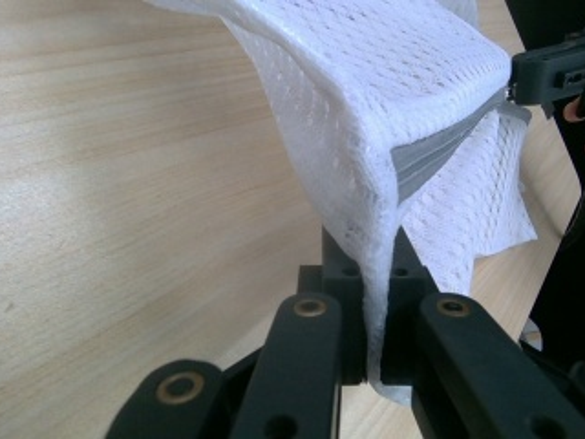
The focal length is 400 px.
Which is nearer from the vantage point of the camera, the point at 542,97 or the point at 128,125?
the point at 128,125

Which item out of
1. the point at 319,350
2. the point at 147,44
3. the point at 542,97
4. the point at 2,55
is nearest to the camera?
the point at 319,350

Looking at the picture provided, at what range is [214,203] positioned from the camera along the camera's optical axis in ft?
0.465

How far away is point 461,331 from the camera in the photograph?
0.062 meters

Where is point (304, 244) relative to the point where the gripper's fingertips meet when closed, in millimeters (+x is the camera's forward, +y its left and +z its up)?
(52, 12, -3)

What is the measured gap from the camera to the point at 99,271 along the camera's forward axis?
4.51 inches

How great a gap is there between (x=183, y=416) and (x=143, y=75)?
11.7 cm

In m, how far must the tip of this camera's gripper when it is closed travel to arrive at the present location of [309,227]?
0.057

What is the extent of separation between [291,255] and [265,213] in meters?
0.020

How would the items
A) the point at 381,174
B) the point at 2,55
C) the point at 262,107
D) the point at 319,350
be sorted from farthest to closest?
the point at 262,107
the point at 2,55
the point at 381,174
the point at 319,350

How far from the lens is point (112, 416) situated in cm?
10.8

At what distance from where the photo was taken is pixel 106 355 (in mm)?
111

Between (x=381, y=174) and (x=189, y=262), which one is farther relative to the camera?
(x=189, y=262)

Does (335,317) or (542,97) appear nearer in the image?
(335,317)

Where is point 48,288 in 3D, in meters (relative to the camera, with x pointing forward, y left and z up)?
(0.106, 0.063, -0.018)

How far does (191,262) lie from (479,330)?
0.309 feet

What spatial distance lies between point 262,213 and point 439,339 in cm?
10.2

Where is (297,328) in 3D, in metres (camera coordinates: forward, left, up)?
(0.066, -0.001, -0.018)

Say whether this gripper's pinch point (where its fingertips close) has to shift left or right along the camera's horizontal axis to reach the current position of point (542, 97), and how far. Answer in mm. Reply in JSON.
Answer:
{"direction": "right", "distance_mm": 115}

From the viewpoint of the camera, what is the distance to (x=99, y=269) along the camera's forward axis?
0.115m

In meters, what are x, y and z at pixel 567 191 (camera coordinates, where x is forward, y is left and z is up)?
(0.484, -0.354, 0.036)

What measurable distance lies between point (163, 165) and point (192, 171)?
1.0 centimetres

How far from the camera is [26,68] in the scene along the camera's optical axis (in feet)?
0.379

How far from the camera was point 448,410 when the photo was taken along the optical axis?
64 mm

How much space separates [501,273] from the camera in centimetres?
30.5

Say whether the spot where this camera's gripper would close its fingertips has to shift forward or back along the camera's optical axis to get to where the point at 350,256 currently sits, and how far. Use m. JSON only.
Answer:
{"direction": "back", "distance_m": 0.023}
